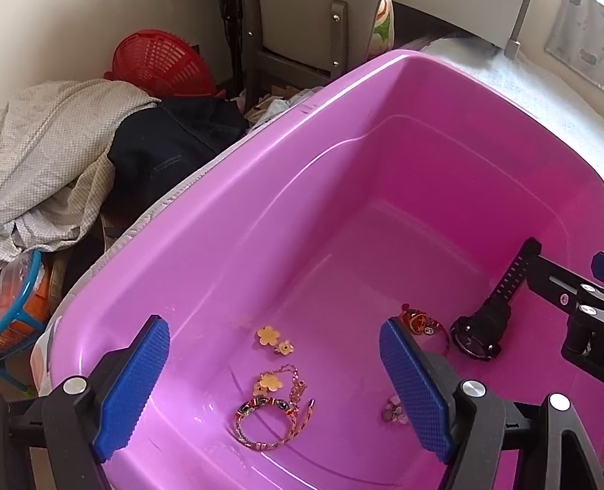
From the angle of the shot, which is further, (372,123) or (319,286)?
(319,286)

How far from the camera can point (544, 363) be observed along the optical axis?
193 millimetres

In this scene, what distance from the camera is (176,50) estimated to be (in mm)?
699

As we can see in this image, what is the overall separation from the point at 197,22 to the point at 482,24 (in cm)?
95.3

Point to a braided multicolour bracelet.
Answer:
[270,423]

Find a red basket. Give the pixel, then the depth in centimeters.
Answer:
(160, 63), 71.7 centimeters

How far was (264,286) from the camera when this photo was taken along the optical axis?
0.250 metres

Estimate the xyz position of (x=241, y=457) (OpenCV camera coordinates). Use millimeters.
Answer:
(-46, 176, 229)

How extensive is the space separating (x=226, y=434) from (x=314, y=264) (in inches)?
7.19

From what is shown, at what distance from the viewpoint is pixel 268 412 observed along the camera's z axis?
0.254m

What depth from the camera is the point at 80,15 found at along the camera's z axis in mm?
625

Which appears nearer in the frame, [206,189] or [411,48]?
[206,189]

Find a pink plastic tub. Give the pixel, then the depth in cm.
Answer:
(383, 100), 25.8 cm

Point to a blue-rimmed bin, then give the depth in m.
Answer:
[1,310], 0.443 m

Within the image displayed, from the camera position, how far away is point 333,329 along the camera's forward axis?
30.0cm

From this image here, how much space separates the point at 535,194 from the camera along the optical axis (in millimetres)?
263

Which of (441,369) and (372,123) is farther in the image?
(372,123)

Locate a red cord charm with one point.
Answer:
(420, 322)

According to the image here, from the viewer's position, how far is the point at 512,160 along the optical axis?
0.261 m

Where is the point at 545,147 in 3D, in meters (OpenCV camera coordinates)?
(0.225, -0.085, 0.232)

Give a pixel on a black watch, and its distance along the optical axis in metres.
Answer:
(482, 329), 0.255 metres

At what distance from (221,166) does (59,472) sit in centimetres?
13.6

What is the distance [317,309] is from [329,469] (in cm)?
15.0
